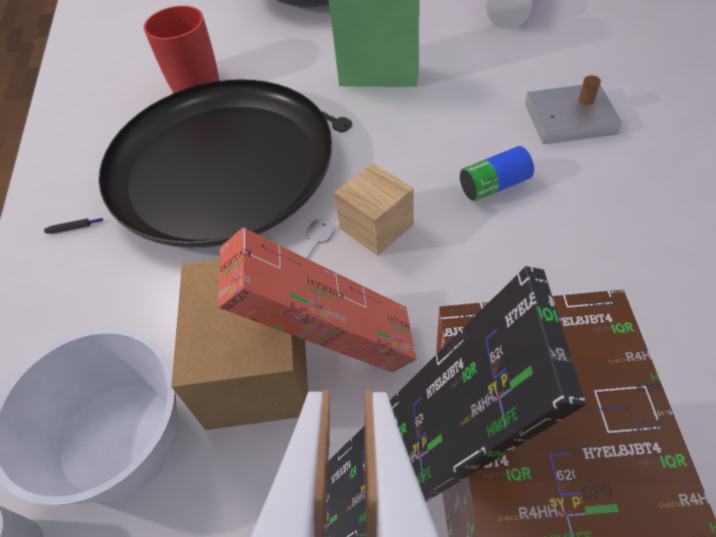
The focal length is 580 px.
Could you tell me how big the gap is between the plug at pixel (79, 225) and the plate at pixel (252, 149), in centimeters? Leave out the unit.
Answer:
1.6
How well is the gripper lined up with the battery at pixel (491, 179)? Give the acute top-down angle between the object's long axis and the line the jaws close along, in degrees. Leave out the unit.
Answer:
25
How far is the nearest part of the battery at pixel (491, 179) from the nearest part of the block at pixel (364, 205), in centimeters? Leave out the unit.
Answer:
6.0
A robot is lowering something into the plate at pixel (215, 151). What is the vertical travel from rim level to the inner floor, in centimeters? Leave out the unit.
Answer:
2.1
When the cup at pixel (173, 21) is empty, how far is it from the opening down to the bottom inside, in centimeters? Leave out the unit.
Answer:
7.6
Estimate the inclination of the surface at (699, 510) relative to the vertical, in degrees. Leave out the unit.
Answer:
90
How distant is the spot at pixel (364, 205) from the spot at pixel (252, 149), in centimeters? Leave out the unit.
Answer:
17.9
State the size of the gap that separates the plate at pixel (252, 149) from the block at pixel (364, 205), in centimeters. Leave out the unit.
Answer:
3.3
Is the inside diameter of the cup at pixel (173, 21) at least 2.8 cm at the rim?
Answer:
yep
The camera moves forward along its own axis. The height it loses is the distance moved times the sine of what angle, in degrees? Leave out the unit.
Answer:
54
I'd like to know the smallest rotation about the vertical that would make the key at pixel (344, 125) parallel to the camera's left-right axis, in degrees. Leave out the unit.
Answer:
43
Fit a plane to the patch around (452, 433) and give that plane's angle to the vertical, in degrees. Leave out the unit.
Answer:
26
